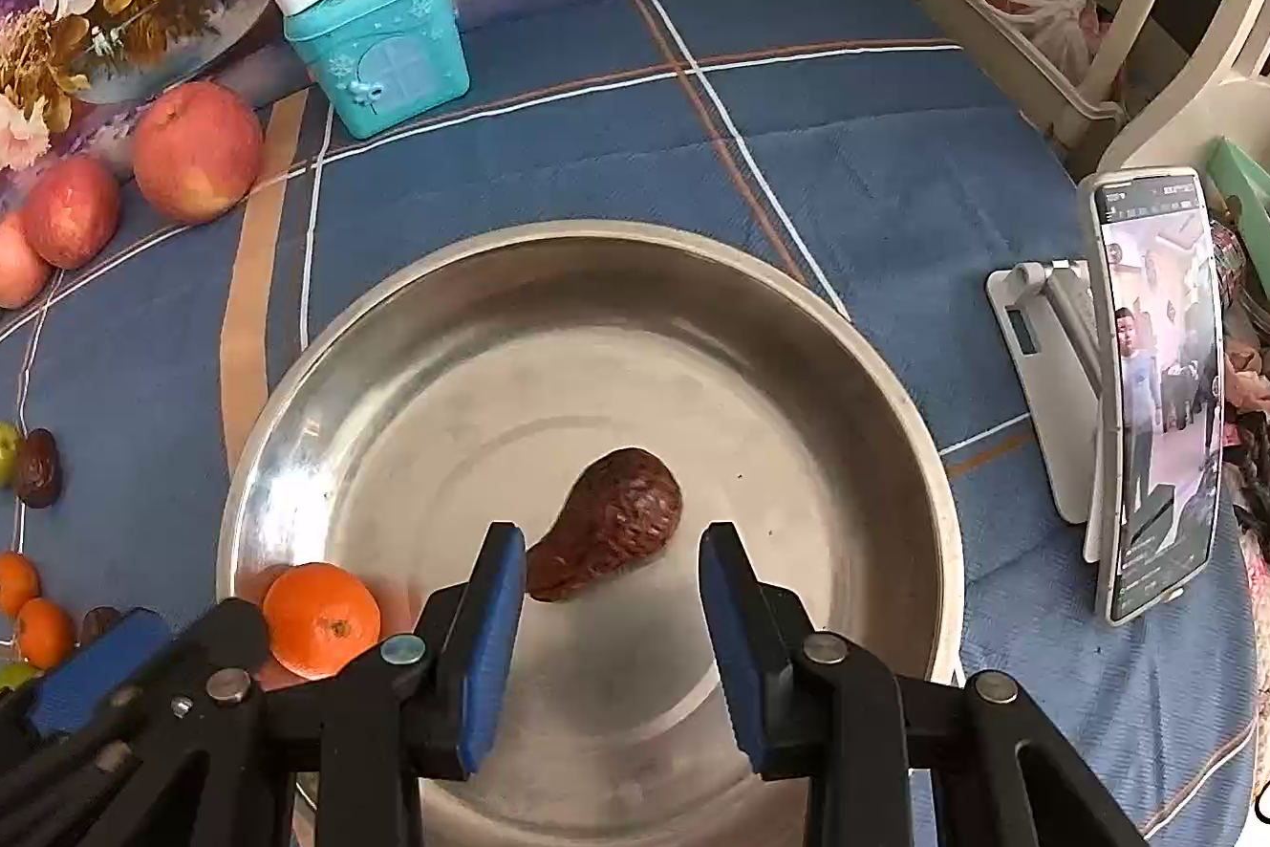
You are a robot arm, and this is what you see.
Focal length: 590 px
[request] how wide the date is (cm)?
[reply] 2.8 cm
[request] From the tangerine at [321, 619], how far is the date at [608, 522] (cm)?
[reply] 9.1 cm
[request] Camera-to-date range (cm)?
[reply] 15.3 cm
